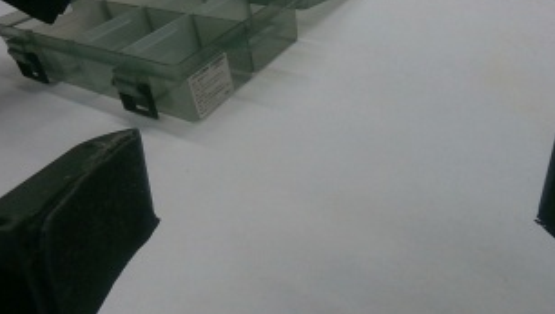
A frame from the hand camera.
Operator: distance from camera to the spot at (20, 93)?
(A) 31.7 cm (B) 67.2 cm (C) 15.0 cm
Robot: A
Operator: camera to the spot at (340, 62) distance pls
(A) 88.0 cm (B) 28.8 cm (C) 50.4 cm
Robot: B
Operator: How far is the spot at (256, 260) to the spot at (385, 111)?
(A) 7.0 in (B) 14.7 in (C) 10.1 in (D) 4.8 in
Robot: D
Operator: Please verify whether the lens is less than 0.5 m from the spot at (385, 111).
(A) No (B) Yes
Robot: B
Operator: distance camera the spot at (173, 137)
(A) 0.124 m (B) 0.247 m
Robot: B
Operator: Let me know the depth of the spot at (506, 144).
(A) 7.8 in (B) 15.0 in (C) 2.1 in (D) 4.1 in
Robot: A
